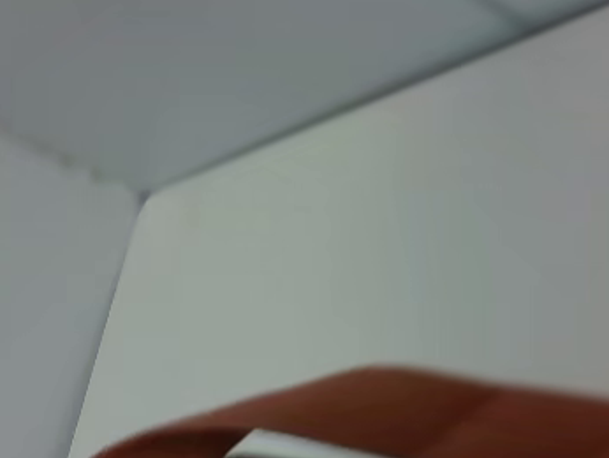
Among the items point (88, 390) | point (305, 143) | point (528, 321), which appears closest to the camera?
point (528, 321)

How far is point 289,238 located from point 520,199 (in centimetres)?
18.6

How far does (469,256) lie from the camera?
0.495m

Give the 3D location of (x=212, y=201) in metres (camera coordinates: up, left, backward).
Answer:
(0.019, 0.064, -0.741)

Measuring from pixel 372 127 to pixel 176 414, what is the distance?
219 millimetres

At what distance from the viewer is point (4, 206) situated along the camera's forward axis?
2.630 feet

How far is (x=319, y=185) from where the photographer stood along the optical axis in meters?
0.629

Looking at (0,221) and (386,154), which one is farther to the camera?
(0,221)

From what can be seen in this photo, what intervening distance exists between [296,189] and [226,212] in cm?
8.4

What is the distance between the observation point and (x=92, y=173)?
0.827 meters

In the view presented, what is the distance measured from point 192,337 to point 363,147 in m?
0.178

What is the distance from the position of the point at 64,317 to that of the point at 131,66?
24.7cm

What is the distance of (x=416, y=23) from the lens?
1.788 ft

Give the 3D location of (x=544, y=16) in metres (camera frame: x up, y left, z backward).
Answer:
(0.099, -0.112, -0.515)

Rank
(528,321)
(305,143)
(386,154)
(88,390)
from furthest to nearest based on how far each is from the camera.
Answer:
1. (88,390)
2. (305,143)
3. (386,154)
4. (528,321)

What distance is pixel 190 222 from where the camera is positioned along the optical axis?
75.7 centimetres

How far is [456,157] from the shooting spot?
1.744 feet

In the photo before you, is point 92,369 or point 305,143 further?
point 92,369

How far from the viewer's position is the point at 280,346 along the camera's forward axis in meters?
0.596

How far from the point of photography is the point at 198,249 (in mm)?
730

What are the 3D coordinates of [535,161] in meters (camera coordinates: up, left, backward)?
(0.030, -0.103, -0.483)

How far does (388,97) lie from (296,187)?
8.4 centimetres

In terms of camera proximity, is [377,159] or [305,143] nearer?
[377,159]
